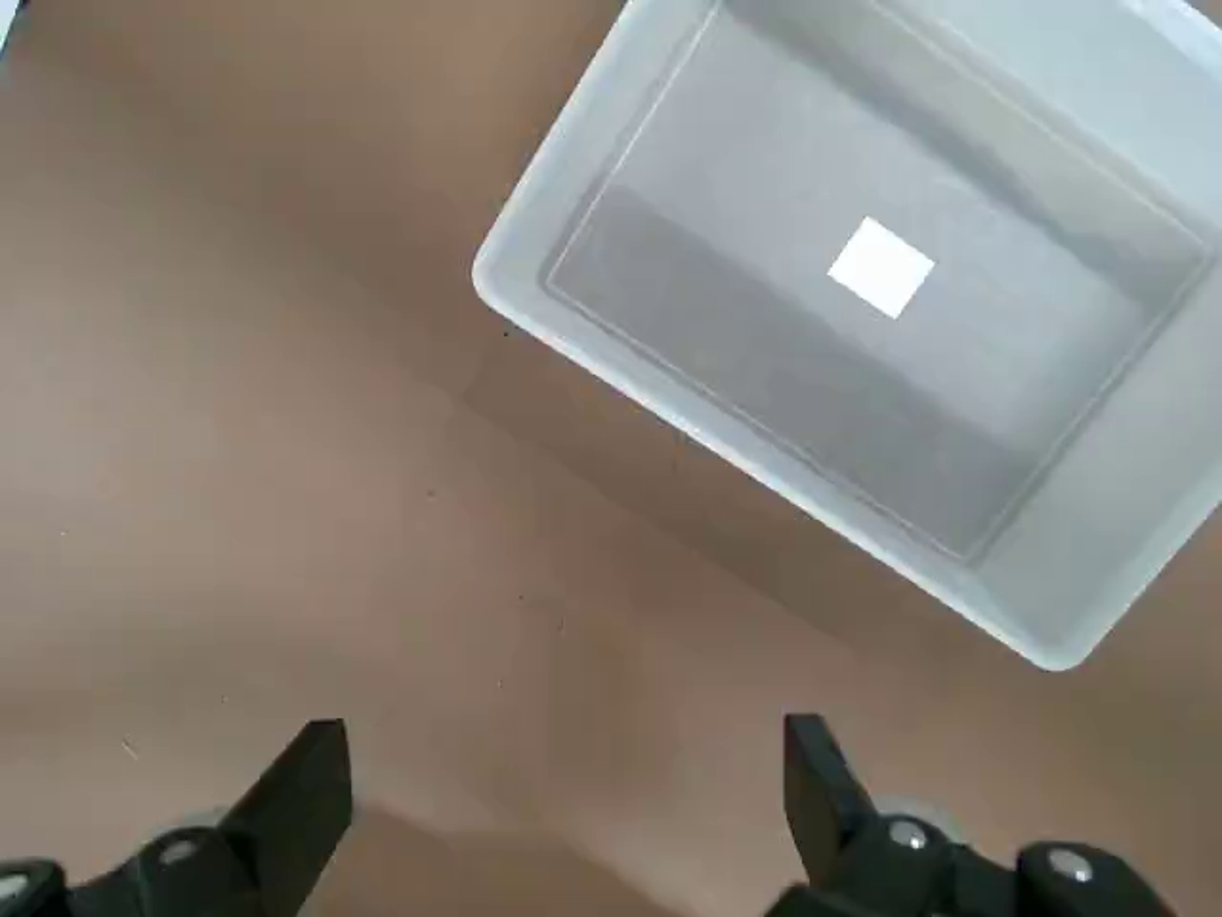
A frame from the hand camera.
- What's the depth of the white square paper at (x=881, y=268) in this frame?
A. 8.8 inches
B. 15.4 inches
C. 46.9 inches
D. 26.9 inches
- B
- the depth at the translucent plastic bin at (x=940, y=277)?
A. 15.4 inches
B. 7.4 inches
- A
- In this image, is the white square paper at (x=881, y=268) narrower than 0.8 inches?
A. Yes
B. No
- B
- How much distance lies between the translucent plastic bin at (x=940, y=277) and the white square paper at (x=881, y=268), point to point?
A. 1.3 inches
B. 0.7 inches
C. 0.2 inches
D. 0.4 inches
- A
